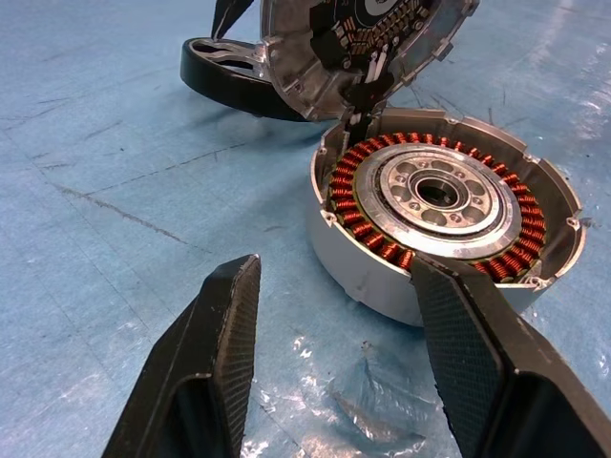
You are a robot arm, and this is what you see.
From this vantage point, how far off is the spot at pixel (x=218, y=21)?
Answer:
19.2 cm
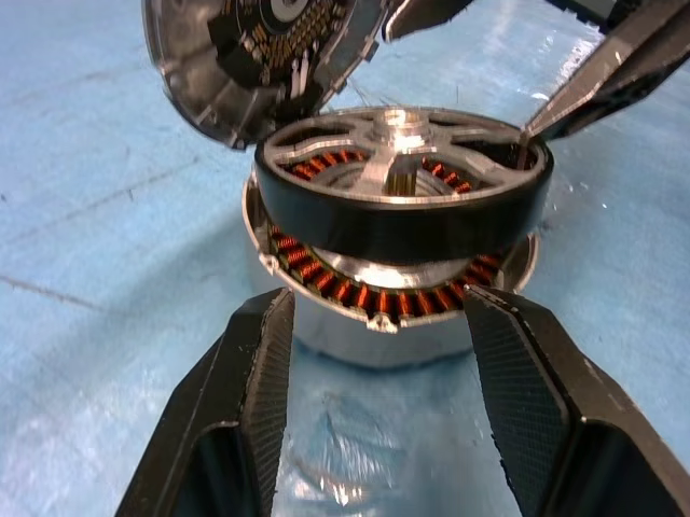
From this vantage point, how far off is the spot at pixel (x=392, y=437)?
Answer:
12.1 cm
